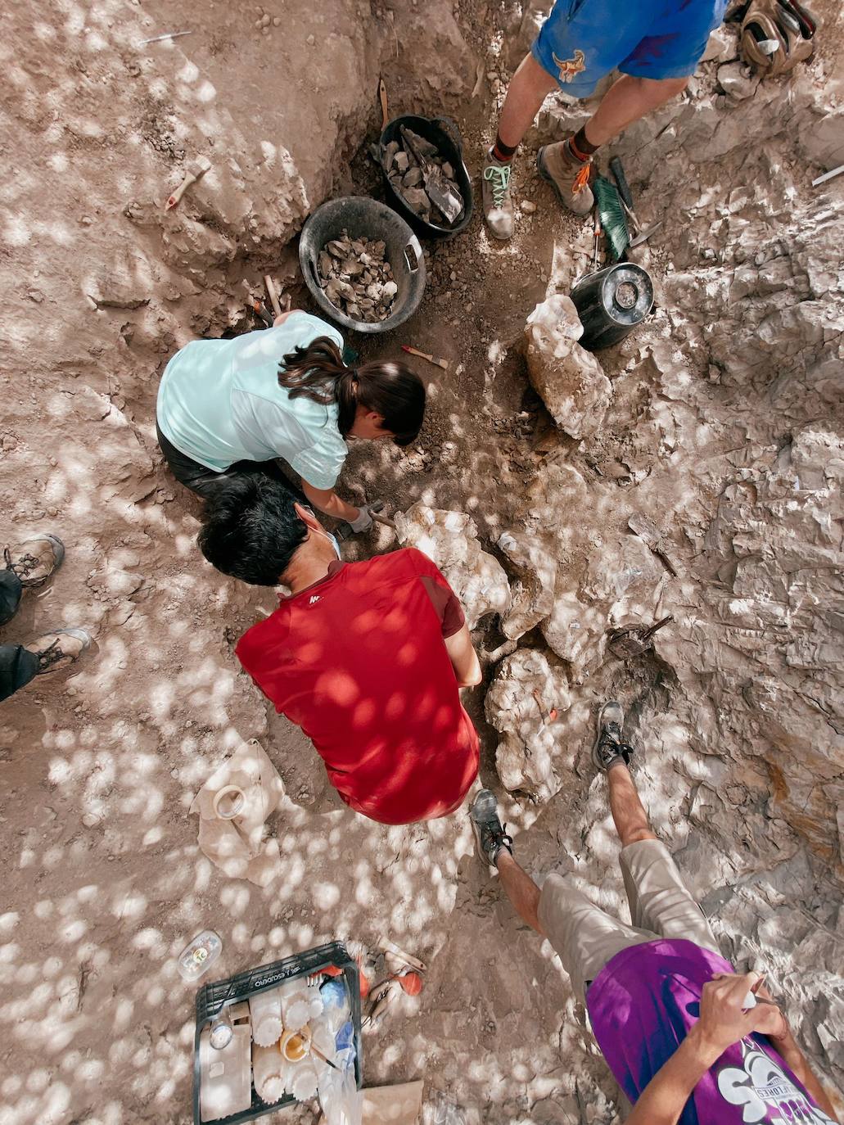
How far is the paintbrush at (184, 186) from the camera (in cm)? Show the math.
Edge pixels: (208, 159), (165, 210)
Actual size parallel to the image plane ≈ 34.3 cm
Size in the image = √((208 − 165)² + (210 − 159)²) = 67 px
Focal length ≈ 470 px
Depth = focal length × actual size ÷ size in the image = 470 × 34.3 ÷ 67 = 240.6 cm
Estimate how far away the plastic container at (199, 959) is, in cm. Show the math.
Edge pixels: (219, 936), (180, 975)
Actual size parallel to the image plane ≈ 27.6 cm
Size in the image = √((219 − 180)² + (975 − 936)²) = 55 px
Depth = focal length × actual size ÷ size in the image = 470 × 27.6 ÷ 55 = 235.9 cm
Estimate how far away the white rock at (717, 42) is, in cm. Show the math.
Edge pixels: (723, 24), (723, 62)
Actual size parallel to the image plane ≈ 26.0 cm
Size in the image = 62 − 24 = 38 px
Depth = focal length × actual size ÷ size in the image = 470 × 26.0 ÷ 38 = 321.6 cm
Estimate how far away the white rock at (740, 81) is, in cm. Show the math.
Edge pixels: (716, 81), (759, 81)
Actual size parallel to the image plane ≈ 29.4 cm
Size in the image = 759 − 716 = 43 px
Depth = focal length × actual size ÷ size in the image = 470 × 29.4 ÷ 43 = 321.3 cm
